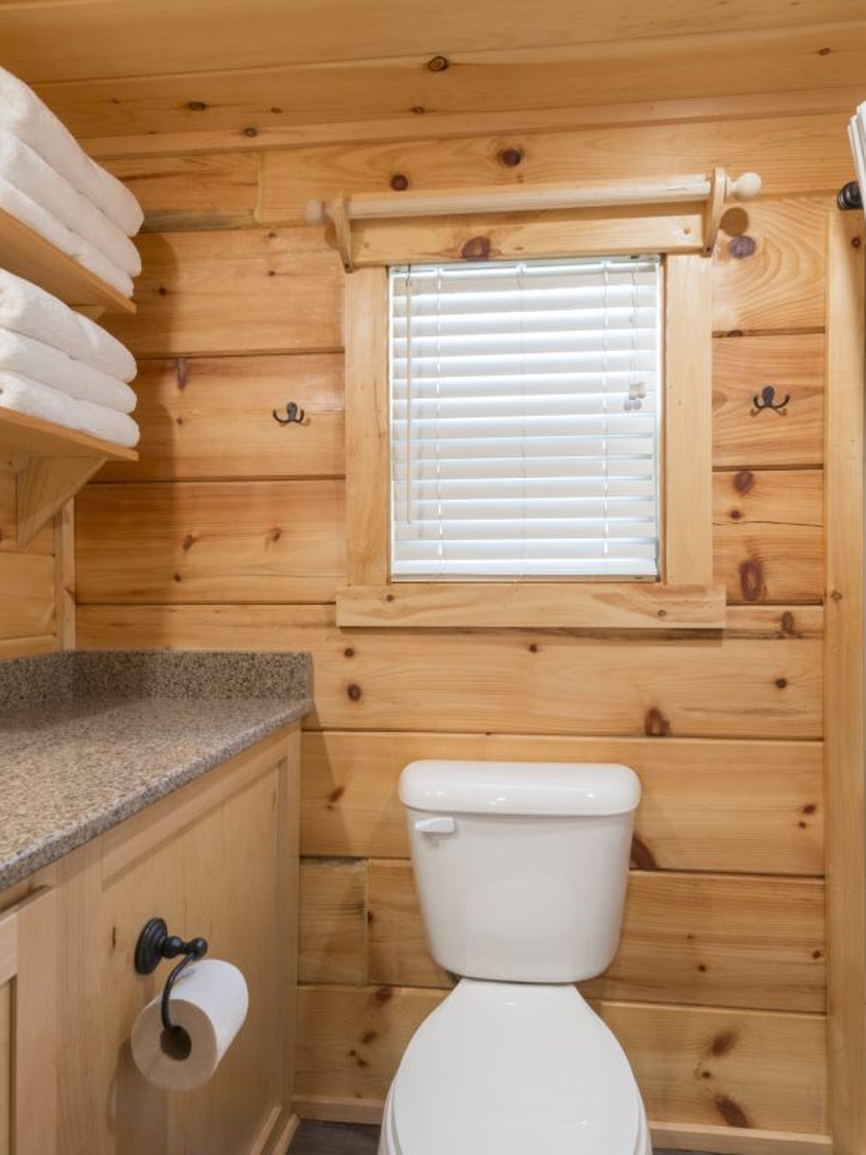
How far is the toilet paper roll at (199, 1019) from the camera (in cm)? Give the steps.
Edge pixels: (230, 962), (150, 1083)
Real span ~ 17.0 cm
Apparent span = sqrt((230 - 150)**2 + (1083 - 962)**2) = 145 px
Focal length ~ 740 px
Distance = focal length * real span / apparent span = 740 * 17.0 / 145 = 86.8 cm
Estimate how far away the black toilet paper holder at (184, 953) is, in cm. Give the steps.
Edge pixels: (201, 937), (163, 1027)
Real span ~ 12.2 cm
Apparent span = sqrt((201 - 163)**2 + (1027 - 937)**2) = 98 px
Distance = focal length * real span / apparent span = 740 * 12.2 / 98 = 92.1 cm
